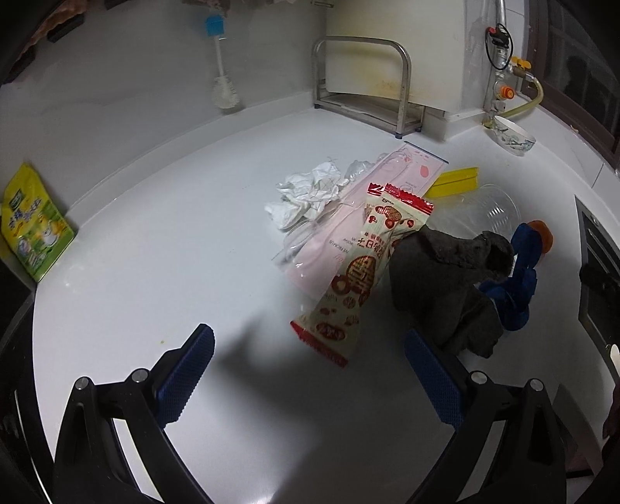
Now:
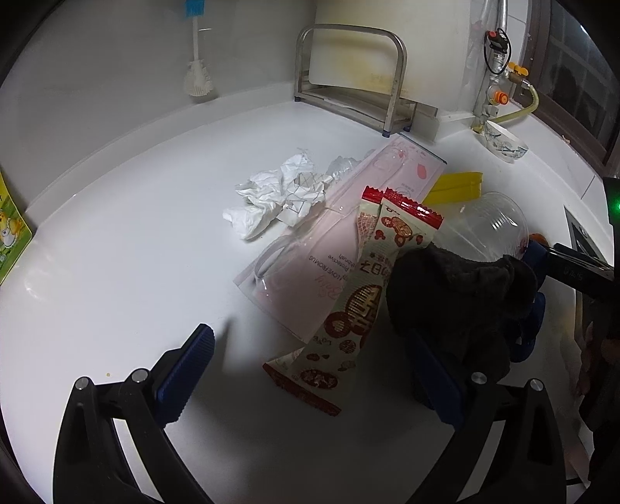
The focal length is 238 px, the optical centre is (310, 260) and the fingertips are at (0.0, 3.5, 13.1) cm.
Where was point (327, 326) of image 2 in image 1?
[333, 286]
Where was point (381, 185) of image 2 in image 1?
[389, 182]
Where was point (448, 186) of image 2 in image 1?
[447, 181]
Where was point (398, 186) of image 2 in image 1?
[403, 184]
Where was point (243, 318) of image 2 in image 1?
[277, 289]
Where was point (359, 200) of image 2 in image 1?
[366, 195]
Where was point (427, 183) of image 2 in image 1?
[429, 180]
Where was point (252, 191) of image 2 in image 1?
[290, 191]
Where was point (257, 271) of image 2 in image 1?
[288, 254]
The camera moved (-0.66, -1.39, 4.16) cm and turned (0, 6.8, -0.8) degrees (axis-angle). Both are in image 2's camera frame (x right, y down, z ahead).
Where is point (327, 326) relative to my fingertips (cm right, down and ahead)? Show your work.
Match in image 1: (333, 286)
Lens distortion: small
Without the rotation = (333, 286) rotated by (0, -6.8, 0.8) degrees = (304, 286)
Disparity in y = 286 - 326 = -40 px
Pixels from centre = 286 - 260 = 26 px
Depth = (focal length · move down - pixels from centre · move ahead) / disparity = (238 · (-1.39) - 26 · 4.16) / (-40) = (-330.82 - 108.16) / (-40) = -438.98 / (-40) = 11.0 cm
Right of the camera ≈ 0.8 cm
Down from the camera ≈ 3.2 cm
From the fingertips = (right, down, depth) - fingertips = (0.8, 3.2, 11.0) - (0.0, 3.5, 13.1) = (0.8, -0.3, -2.1) cm
Between the fingers? yes
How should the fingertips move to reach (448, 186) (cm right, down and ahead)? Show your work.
Match in image 1: (447, 181)
Lens distortion: large, but it has little effect on this depth
Without the rotation = (447, 181) rotated by (0, -6.8, 0.8) degrees = (413, 187)
Disparity in x = 413 - 448 = -35 px
Pixels from centre = 413 - 310 = 103 px
Depth = (focal length · move right - pixels from centre · move ahead) / disparity = (238 · (-0.66) - 103 · 4.16) / (-35) = (-157.08 - 428.48) / (-35) = -585.56 / (-35) = 16.7 cm
Right of the camera ≈ 11.5 cm
Down from the camera ≈ -6.2 cm
From the fingertips = (right, down, depth) - fingertips = (11.5, -6.2, 16.7) - (0.0, 3.5, 13.1) = (11.5, -9.7, 3.6) cm
Between the fingers? no
